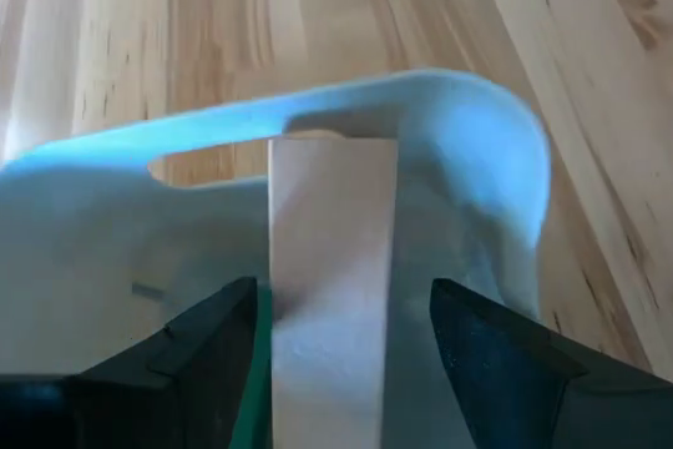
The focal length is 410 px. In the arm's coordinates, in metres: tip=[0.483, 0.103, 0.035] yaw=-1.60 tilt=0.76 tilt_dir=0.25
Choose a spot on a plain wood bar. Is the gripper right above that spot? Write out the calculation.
Plain wood bar: at (332, 287)
Where the gripper would land: (351, 298)
Gap right in the image ≈ -0.002 m
Gap up in the image ≈ 0.000 m
Image right, in the arm's axes = (cos(yaw), sin(yaw)) = (cos(-1.60), sin(-1.60)) = (-0.029, -1.000)
Image up, in the arm's axes = (-sin(yaw), cos(yaw)) = (1.000, -0.029)
Move = gap right × image right + gap up × image up = -0.002 × (-0.029, -1.000) + 0.000 × (1.000, -0.029) = (0.000, 0.002) m
Target = tip + move = (0.483, 0.103) + (0.000, 0.002) = (0.483, 0.105) m
Distance to move = √(0.000² + 0.002²) = 0.002 m
Lined up (within 0.02 m)? 0.002 < 0.02, so yes
